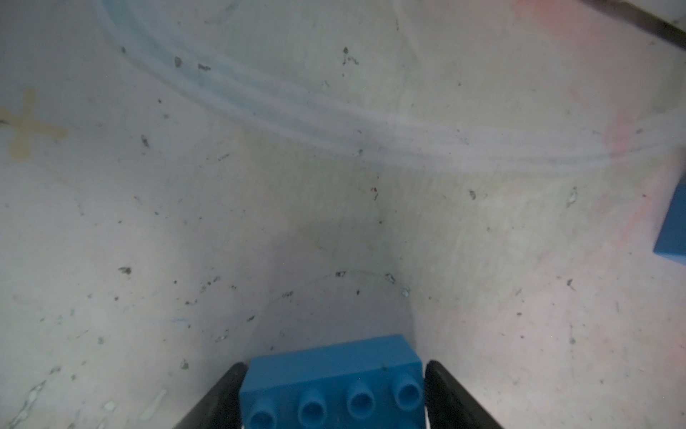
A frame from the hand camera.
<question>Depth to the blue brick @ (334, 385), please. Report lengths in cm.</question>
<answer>8.1 centimeters from the camera.</answer>
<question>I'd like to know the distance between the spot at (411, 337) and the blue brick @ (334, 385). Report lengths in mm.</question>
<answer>Best guess: 40 millimeters.</answer>
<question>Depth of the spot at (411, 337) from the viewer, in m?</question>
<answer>The camera is 0.102 meters from the spot at (411, 337).</answer>
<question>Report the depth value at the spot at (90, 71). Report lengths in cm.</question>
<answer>8.3 centimeters or so.</answer>
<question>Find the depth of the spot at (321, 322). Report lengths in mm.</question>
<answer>That's 98 millimeters.</answer>
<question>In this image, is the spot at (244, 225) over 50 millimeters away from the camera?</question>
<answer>Yep</answer>
